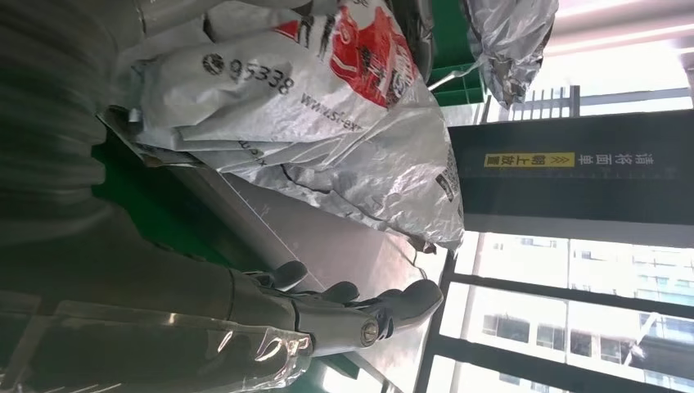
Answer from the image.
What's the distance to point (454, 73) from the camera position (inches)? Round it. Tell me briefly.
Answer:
Point (454, 73) is at a depth of 20 inches.
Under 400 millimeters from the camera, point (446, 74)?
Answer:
Nope
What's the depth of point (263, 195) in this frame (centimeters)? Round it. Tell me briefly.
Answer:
The range from the camera to point (263, 195) is 25 centimeters.
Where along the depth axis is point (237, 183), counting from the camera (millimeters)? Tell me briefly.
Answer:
Looking through the camera, point (237, 183) is about 231 millimeters away.
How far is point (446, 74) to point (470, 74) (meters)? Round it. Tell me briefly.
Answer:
Measured in 3D, the distance from point (446, 74) to point (470, 74) is 0.04 meters.
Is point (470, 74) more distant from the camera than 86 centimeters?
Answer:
Nope
